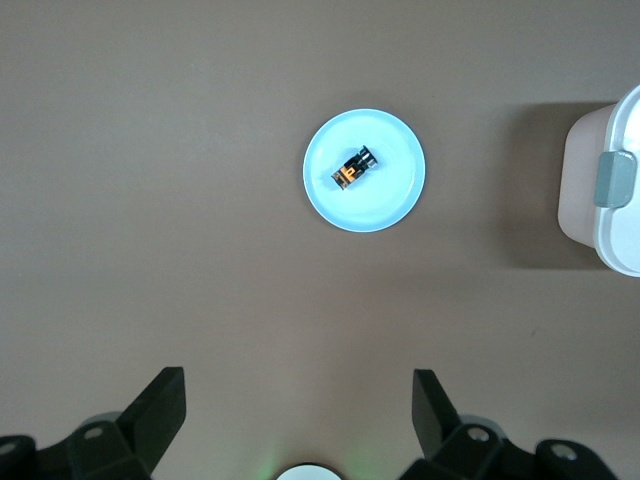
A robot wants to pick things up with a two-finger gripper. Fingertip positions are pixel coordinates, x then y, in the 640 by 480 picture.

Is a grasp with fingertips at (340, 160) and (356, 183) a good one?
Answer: Yes

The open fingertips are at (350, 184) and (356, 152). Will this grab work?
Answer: No

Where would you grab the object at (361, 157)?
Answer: [[343, 155], [363, 180]]

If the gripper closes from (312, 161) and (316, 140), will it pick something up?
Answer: No

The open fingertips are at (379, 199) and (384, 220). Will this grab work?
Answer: No

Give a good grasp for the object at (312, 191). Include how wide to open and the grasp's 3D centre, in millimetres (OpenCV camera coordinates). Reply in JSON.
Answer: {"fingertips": [[357, 98], [359, 135]], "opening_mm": 55, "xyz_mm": [53, -194, 590]}

